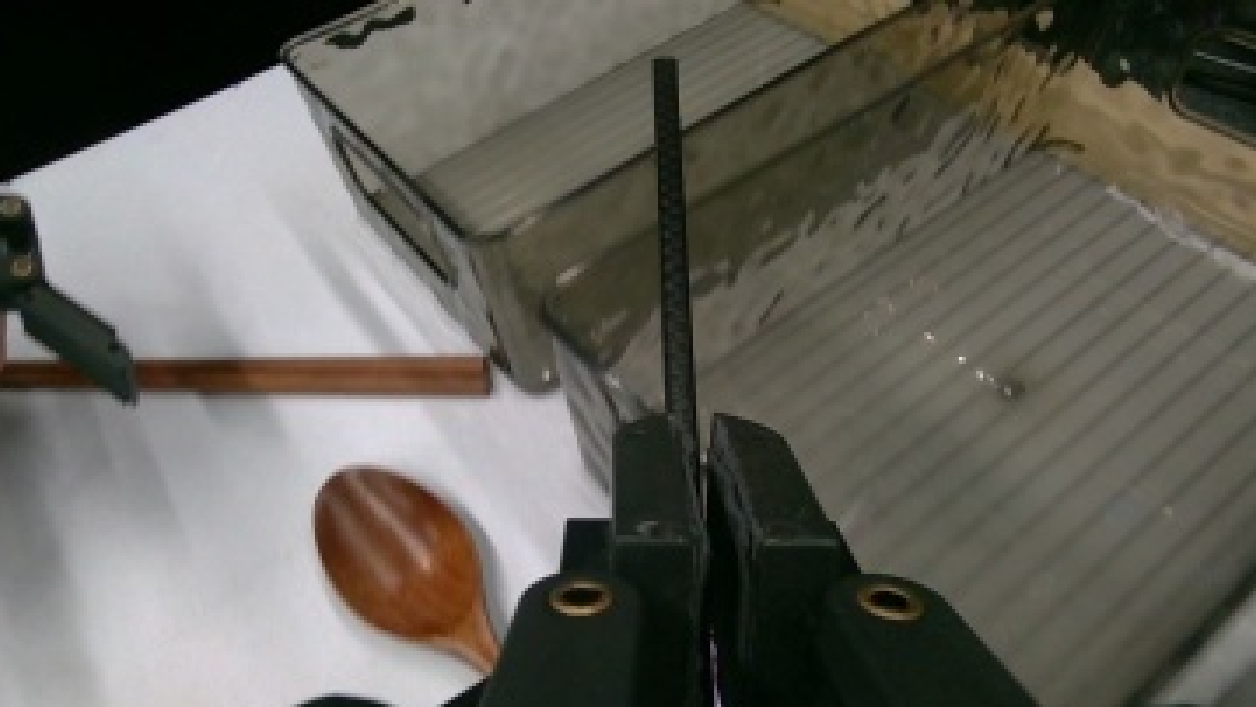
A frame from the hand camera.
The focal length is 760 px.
Verify: width of the brown wooden spoon seen at (397, 547) > 3 cm? True or false?
true
